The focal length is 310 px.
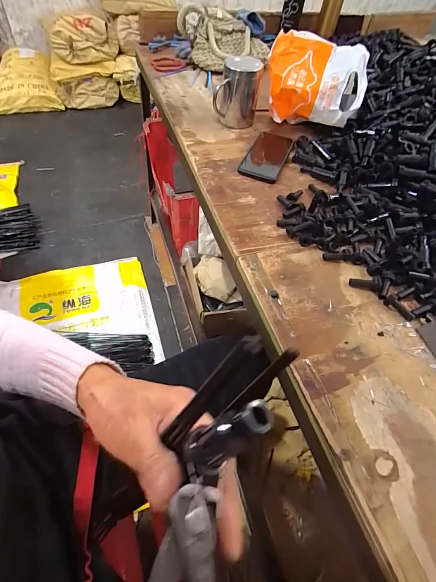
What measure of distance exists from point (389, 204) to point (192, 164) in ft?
1.15

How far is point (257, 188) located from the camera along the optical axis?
54.5 cm

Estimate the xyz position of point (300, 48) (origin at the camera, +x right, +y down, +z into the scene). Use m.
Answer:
(0.162, -0.478, 0.575)

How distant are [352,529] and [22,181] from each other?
1.88 m

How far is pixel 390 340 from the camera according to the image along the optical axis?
0.40m

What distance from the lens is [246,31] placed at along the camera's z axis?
0.81m

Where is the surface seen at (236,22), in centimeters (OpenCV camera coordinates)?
(5.4, -76.9, 81.9)

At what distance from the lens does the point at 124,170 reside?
5.644 feet

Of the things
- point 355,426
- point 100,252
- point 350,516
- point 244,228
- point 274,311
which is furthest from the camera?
point 100,252

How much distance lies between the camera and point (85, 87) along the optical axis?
1.80m

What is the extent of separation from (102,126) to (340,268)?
1961 mm

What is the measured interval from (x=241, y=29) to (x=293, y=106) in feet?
1.40

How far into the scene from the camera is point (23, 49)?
5.989ft

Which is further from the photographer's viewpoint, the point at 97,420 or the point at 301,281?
the point at 301,281

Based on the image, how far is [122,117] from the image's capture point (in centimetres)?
192.3

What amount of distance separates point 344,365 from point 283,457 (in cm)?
70.3

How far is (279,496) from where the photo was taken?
0.94 meters

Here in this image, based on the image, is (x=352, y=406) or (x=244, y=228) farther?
(x=244, y=228)

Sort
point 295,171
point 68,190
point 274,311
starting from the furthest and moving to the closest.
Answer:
point 68,190, point 295,171, point 274,311

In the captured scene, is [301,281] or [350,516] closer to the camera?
[301,281]

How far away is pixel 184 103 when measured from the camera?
0.69 m

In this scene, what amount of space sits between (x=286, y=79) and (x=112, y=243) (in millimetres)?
1027

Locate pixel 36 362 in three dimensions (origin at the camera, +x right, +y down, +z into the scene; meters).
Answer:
(-0.165, 0.064, 0.283)
